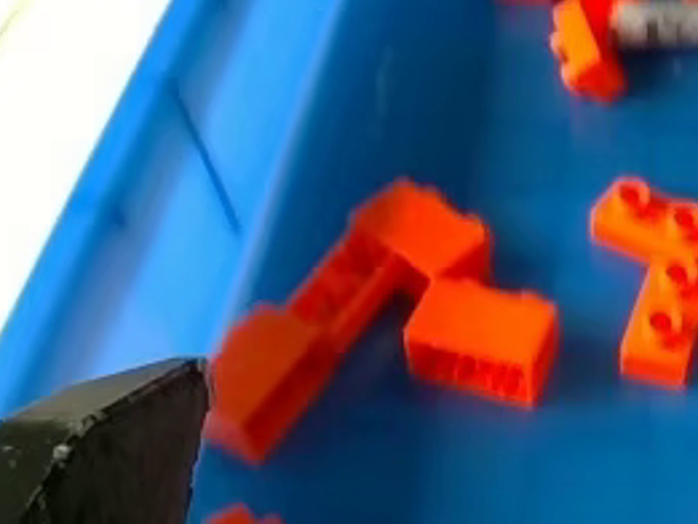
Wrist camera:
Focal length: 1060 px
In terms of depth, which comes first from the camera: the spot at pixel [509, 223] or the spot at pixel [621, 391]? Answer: spot at pixel [621, 391]
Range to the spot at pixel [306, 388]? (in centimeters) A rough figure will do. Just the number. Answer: 23
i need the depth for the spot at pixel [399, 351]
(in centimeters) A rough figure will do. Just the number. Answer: 24
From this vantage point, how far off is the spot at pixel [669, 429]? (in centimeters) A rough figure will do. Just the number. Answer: 21
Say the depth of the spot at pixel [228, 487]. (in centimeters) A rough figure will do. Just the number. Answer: 22
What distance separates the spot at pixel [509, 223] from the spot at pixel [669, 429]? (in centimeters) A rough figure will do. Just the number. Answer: 7
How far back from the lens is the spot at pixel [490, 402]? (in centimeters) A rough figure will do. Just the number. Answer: 22
